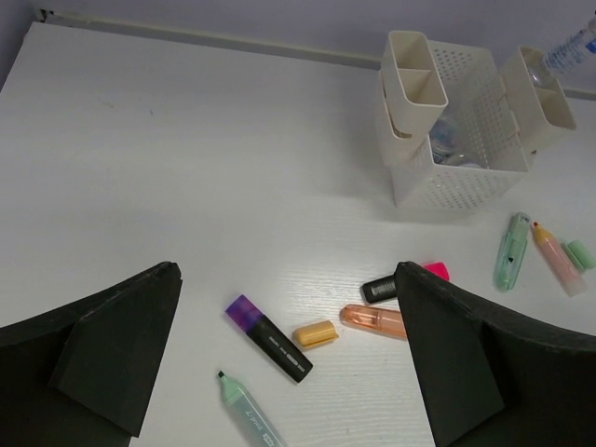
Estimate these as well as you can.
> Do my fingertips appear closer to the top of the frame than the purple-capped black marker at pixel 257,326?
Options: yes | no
yes
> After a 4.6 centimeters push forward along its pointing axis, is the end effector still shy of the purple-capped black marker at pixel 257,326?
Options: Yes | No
Yes
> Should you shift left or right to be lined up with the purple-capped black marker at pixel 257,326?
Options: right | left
left
